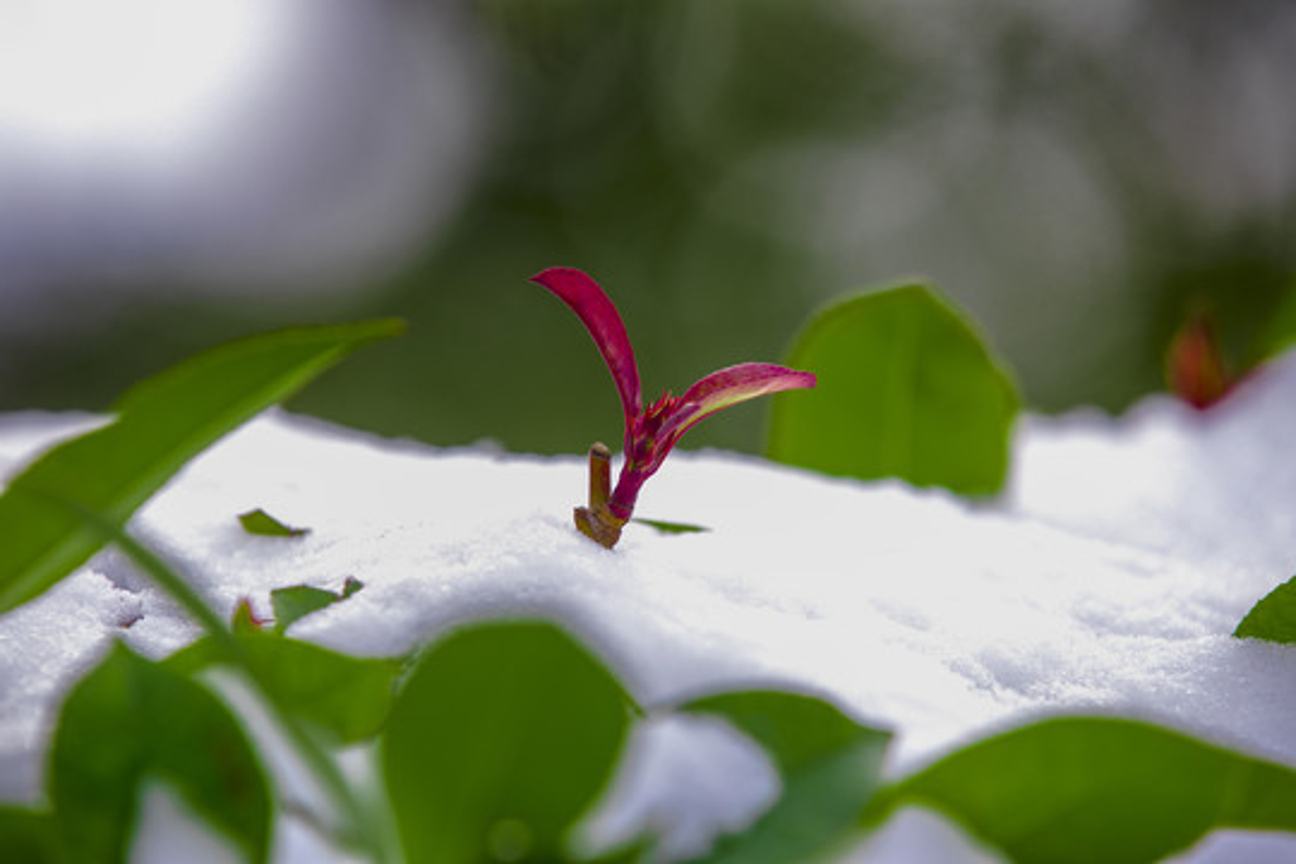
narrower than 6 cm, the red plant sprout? yes
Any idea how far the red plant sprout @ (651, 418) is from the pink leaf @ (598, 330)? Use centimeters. 1.3 cm
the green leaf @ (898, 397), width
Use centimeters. 3.4 cm
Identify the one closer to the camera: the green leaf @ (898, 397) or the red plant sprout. the red plant sprout
